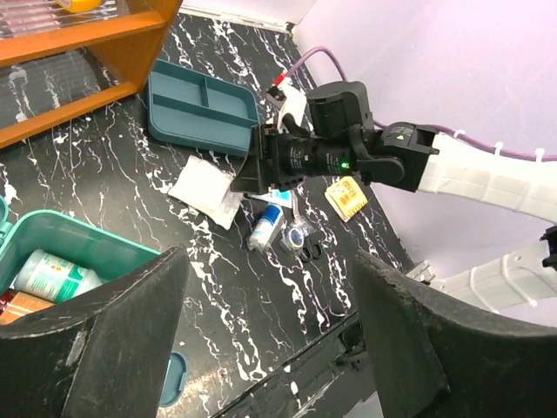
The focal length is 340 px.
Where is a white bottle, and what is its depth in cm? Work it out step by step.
Location: (49, 278)
Opposite edges: (50, 300), (66, 260)
Size in the image = √((66 − 50)² + (300 − 260)²) = 43 px
Actual size ≈ 4.2 cm
Depth = focal length × actual size / size in the image = 340 × 4.2 / 43 = 33.2 cm
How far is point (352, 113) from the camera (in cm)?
40.0
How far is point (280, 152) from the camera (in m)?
0.48
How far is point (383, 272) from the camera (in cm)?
11.1
